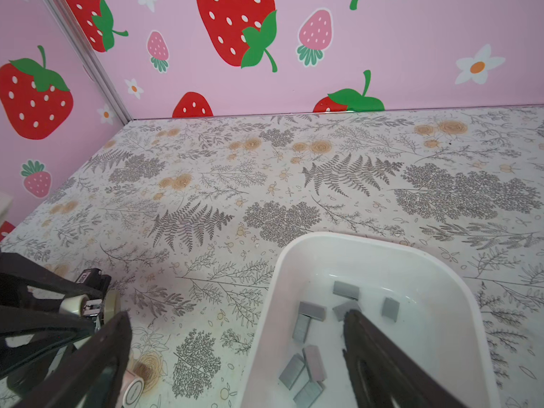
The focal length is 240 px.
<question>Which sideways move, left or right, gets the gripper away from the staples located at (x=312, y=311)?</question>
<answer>left</answer>
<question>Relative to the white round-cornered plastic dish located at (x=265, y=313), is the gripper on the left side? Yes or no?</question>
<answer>yes</answer>
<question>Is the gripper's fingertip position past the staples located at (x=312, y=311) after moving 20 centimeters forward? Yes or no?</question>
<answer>yes</answer>
